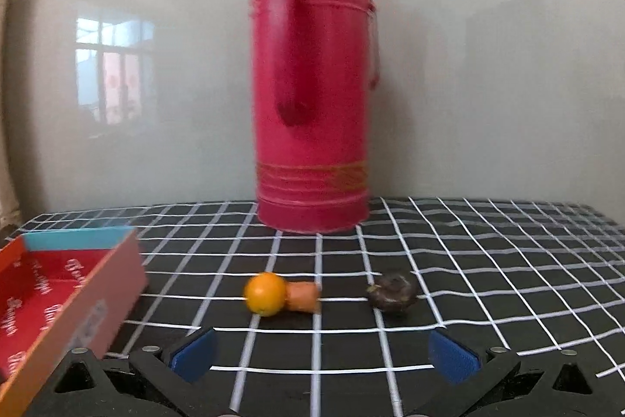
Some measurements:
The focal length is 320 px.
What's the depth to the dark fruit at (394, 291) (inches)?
9.4 in
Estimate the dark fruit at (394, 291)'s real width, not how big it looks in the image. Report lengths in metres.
0.039 m
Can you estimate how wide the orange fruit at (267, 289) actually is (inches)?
1.3 in
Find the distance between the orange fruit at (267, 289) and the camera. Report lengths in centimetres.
23.1 cm
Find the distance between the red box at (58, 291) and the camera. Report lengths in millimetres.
248 mm
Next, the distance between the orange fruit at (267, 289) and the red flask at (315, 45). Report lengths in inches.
9.7 in
